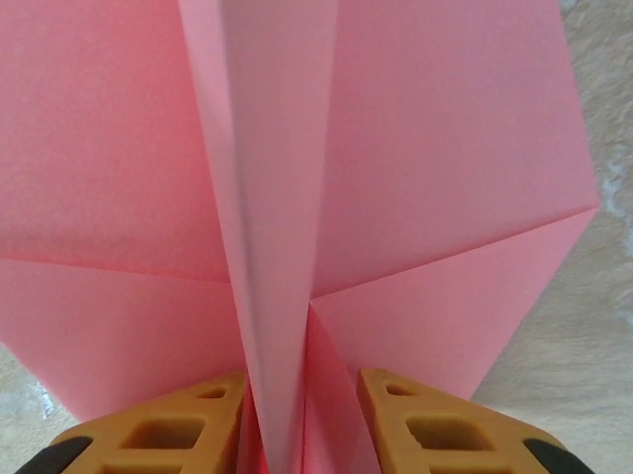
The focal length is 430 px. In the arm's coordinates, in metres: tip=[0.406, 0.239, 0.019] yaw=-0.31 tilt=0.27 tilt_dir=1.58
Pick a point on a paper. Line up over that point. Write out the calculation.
Paper: pixel (205, 161)
Spot straight below the gripper: (307, 389)
Gap right in the image ≈ -0.020 m
Gap up in the image ≈ 0.049 m
Image right, in the arm's axes = (cos(yaw), sin(yaw)) = (cos(-0.31), sin(-0.31)) = (0.952, -0.305)
Image up, in the arm's axes = (-sin(yaw), cos(yaw)) = (0.305, 0.952)
Move = gap right × image right + gap up × image up = -0.020 × (0.952, -0.305) + 0.049 × (0.305, 0.952) = (-0.004, 0.053) m
New position = tip + move = (0.406, 0.239) + (-0.004, 0.053) = (0.402, 0.292) m
Distance to move = √((-0.004)² + 0.053²) = 0.053 m
Lined up before moving (within 0.02 m)? 0.053 ≥ 0.02, so no
